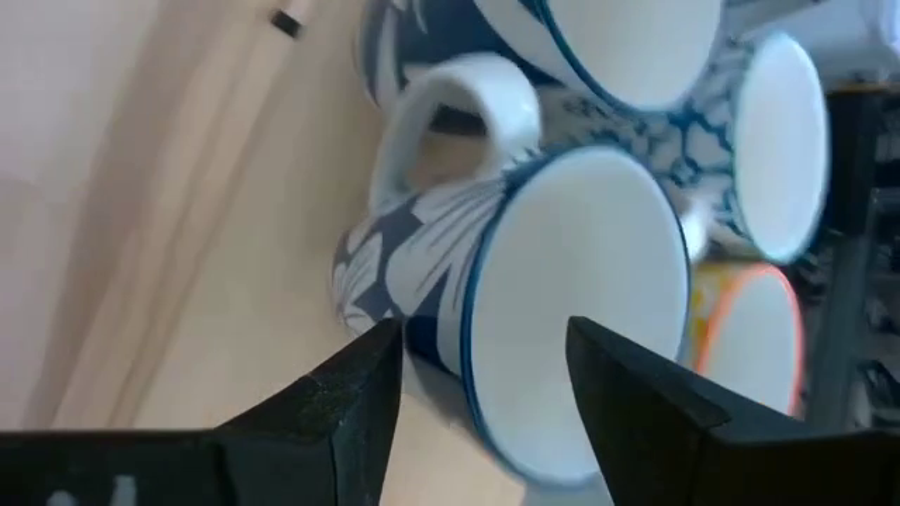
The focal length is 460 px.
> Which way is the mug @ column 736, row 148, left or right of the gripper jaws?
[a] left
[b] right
[b] right
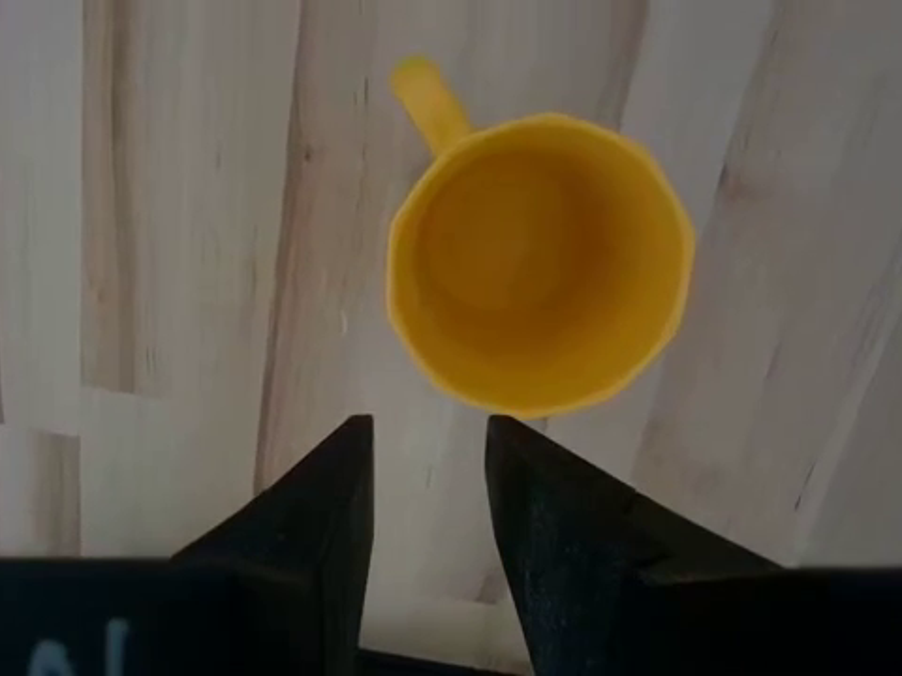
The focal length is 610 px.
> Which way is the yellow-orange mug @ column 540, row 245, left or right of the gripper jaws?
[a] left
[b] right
[b] right
